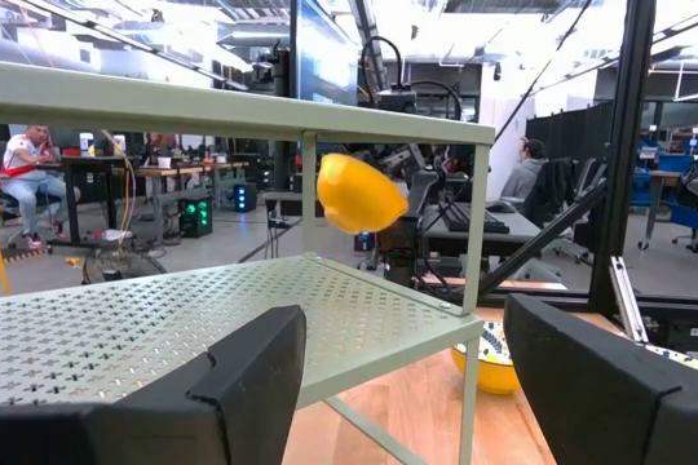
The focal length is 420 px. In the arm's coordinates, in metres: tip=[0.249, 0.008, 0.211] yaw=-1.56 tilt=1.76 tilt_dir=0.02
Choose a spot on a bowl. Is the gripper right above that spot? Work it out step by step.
Bowl: pixel (498, 381)
Where the gripper would land: below the image
Gap right in the image ≈ 0.144 m
Gap up in the image ≈ 0.325 m
Image right, in the arm's axes = (cos(yaw), sin(yaw)) = (cos(-1.56), sin(-1.56)) = (0.011, -1.000)
Image up, in the arm's axes = (-sin(yaw), cos(yaw)) = (1.000, 0.011)
Move = gap right * image right + gap up * image up = 0.144 * (0.011, -1.000) + 0.325 * (1.000, 0.011) = (0.327, -0.140) m
New position = tip + move = (0.249, 0.008) + (0.327, -0.140) = (0.576, -0.132) m
Distance to move = sqrt(0.327^2 + (-0.140)^2) = 0.356 m
Lined up (within 0.02 m)? 0.356 >= 0.02, so no
